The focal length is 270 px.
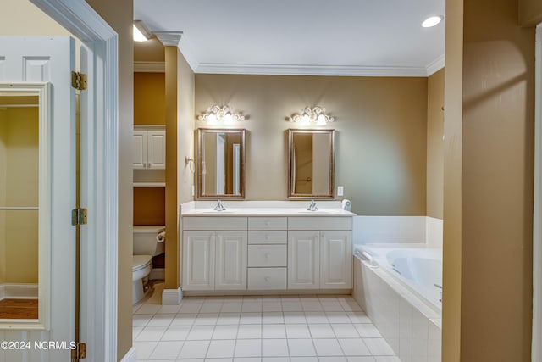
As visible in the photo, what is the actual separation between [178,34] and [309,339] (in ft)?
9.36

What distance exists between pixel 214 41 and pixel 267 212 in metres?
1.82

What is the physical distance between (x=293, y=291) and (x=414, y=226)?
1662 millimetres

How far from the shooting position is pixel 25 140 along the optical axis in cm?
135

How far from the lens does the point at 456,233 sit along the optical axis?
1259mm

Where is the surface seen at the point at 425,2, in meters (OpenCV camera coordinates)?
(1.16, -1.34, 2.00)

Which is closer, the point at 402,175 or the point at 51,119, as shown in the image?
the point at 51,119

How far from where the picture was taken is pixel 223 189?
125 inches

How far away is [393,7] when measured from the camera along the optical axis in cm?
206

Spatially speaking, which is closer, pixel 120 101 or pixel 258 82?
pixel 120 101

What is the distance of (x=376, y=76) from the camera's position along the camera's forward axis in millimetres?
3230

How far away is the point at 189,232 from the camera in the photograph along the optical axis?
2703 mm

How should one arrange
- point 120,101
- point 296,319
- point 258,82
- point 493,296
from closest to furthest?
1. point 493,296
2. point 120,101
3. point 296,319
4. point 258,82

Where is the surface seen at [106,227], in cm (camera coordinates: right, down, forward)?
(-83, 24, 135)

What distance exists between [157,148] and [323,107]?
6.52 feet

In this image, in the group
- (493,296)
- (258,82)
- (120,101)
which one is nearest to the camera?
(493,296)

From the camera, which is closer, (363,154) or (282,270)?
(282,270)

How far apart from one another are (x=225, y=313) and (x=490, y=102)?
246 centimetres

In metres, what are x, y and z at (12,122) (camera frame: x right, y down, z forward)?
(-1.31, -0.30, 1.36)

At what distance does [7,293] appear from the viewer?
1360 millimetres

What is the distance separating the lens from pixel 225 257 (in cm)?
273

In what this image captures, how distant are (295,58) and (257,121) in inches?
32.2

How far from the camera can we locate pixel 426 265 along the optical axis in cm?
267
